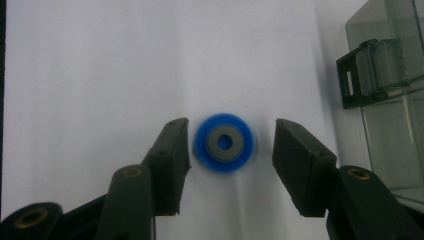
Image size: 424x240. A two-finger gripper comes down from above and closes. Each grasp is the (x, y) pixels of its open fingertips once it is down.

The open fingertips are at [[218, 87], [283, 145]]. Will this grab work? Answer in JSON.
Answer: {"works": false, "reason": "slips"}

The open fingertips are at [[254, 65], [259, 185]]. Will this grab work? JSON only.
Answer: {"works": false, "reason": "slips"}

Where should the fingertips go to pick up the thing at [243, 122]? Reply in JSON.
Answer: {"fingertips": [[207, 96], [241, 190]]}

